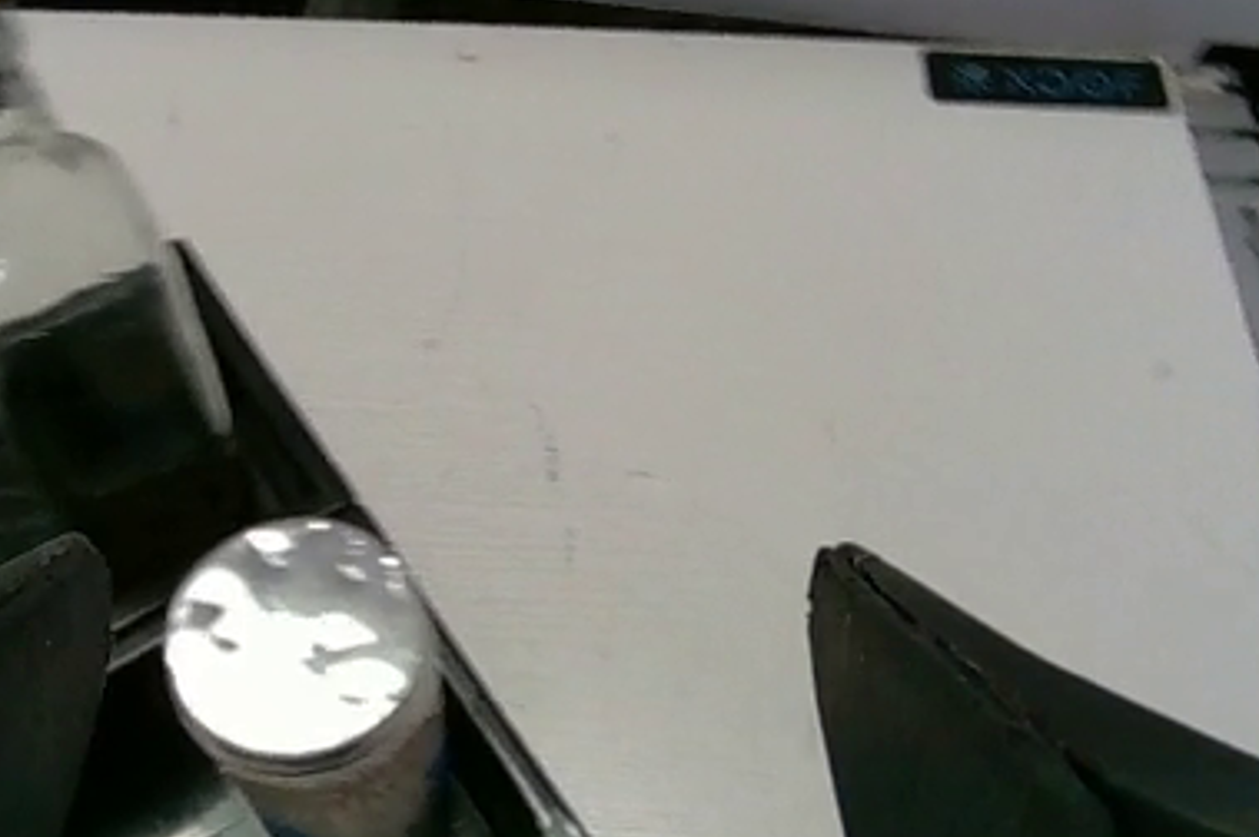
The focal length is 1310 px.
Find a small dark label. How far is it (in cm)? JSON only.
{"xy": [965, 78], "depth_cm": 58.7}
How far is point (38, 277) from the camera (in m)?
0.283
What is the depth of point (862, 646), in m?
0.128
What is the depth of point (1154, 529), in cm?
46.9
